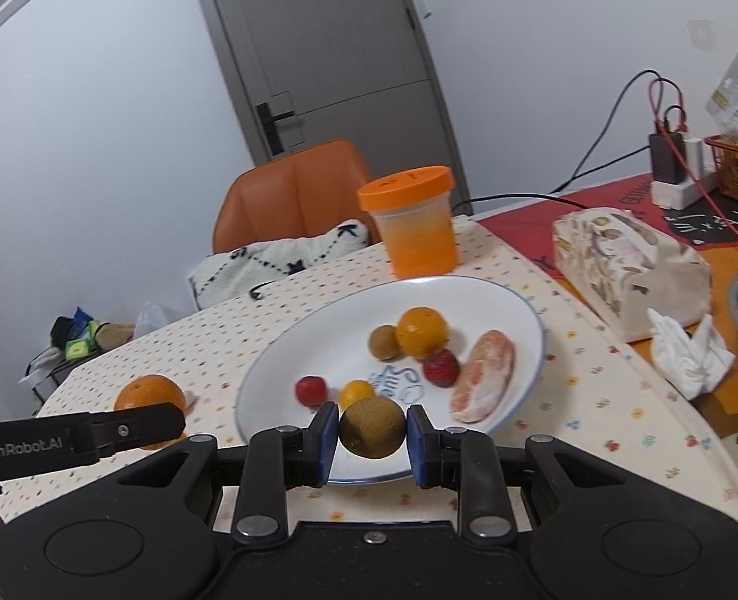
In camera coordinates, the surface at (611, 230) has a depth of 25 cm.
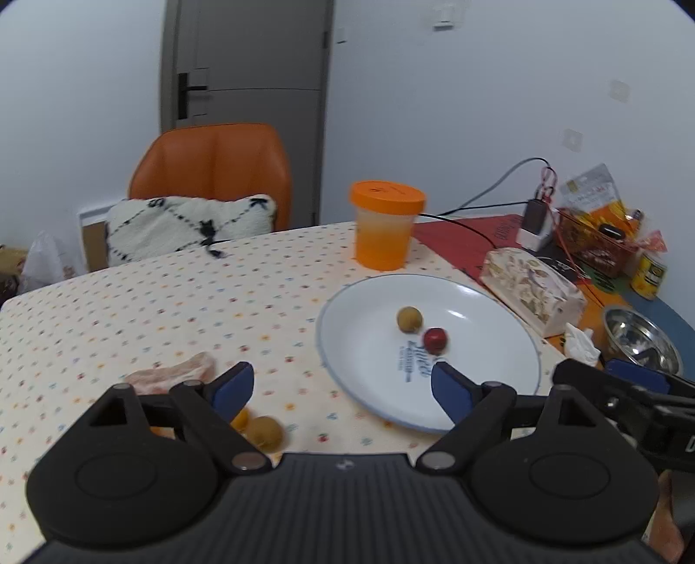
In camera coordinates, the surface at (480, 241) has a depth of 57 cm.
